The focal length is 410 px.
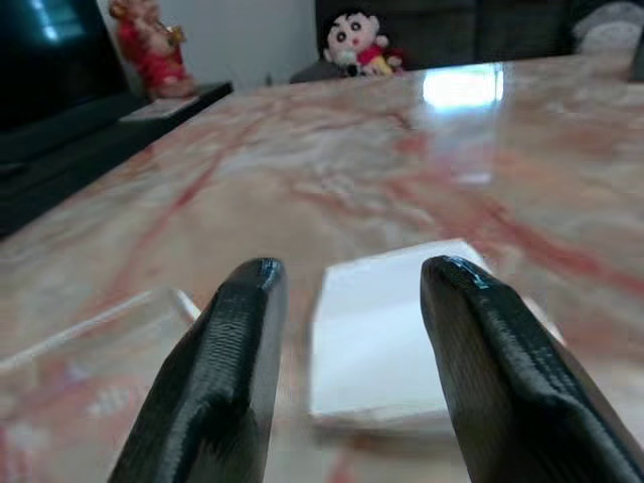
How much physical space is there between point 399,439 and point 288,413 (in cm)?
4.8

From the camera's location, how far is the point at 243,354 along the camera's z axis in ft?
0.203

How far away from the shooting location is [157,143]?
22.84 inches

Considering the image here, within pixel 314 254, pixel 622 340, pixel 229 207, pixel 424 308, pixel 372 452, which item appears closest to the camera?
pixel 424 308

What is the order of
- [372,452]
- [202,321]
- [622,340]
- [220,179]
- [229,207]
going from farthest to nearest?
[220,179], [229,207], [622,340], [372,452], [202,321]

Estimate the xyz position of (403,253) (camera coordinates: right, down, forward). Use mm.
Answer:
(45, 8, 241)

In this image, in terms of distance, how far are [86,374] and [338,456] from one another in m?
0.138

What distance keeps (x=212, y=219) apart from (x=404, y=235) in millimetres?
163

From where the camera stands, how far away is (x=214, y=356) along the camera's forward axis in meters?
0.061

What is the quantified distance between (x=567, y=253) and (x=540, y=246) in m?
0.015

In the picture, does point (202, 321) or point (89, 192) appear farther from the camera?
point (89, 192)

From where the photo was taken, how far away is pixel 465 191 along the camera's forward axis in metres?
0.324

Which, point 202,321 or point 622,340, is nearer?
point 202,321

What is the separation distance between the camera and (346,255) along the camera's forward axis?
10.62 inches

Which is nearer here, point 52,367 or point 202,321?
point 202,321

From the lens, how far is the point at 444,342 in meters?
0.087

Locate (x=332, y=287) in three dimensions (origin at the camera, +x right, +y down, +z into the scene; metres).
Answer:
(0.004, 0.026, 0.226)

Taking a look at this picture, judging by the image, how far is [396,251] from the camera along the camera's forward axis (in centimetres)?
26.7

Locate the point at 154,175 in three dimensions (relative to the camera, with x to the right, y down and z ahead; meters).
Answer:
(-0.196, -0.073, 0.464)

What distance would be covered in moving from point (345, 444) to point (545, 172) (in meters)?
0.280

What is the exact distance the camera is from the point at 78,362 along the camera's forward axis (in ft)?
0.706

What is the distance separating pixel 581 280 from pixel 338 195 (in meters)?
0.190

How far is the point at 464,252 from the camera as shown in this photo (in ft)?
0.772
